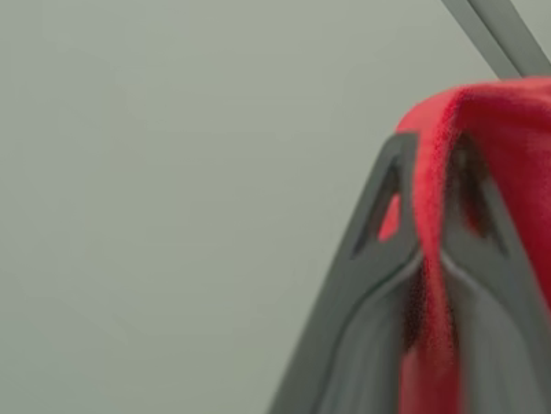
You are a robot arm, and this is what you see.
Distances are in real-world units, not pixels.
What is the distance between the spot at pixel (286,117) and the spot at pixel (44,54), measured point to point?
19.2 cm or so.
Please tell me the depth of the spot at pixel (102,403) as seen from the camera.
It's roughly 51.6 cm from the lens.
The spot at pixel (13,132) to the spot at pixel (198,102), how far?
My estimate is 13.1 cm.
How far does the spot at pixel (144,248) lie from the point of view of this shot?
Around 52.4 cm.
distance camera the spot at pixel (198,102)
Somewhere near 53.9 cm.
